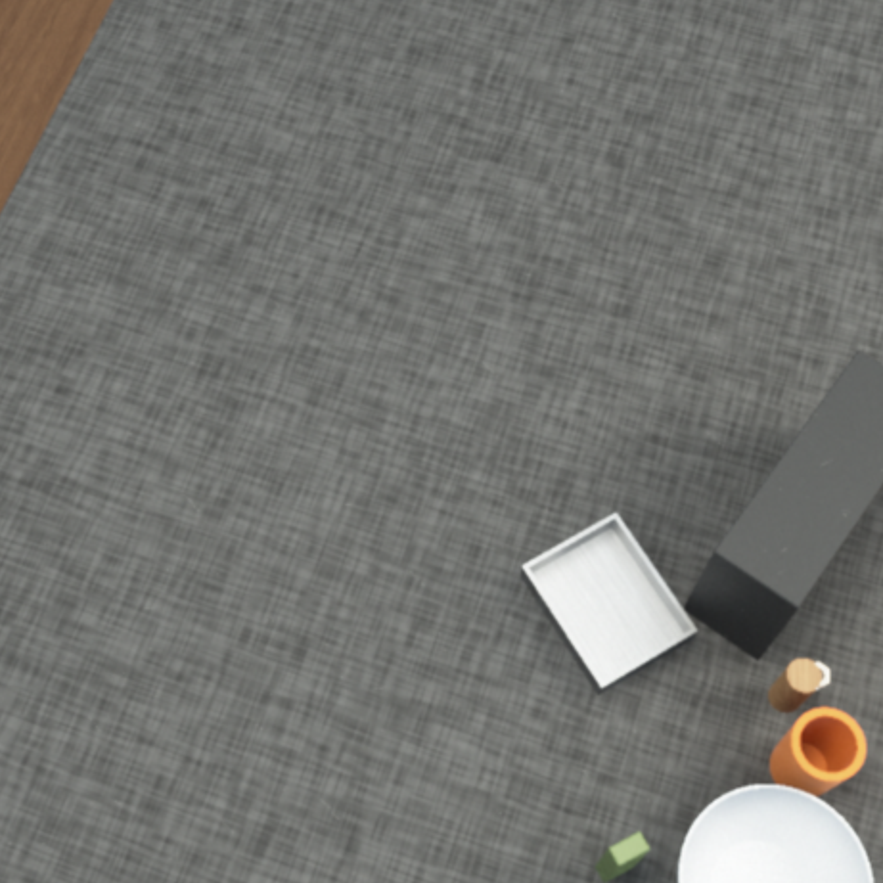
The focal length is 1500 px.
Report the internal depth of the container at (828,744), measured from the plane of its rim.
7.1 cm
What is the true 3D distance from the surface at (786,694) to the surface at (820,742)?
4.2 cm
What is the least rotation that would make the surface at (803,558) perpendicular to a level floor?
90°
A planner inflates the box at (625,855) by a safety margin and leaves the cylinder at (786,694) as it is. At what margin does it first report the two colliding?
14.5 cm
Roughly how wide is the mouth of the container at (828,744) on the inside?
3.6 cm
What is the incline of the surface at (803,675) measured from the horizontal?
0°
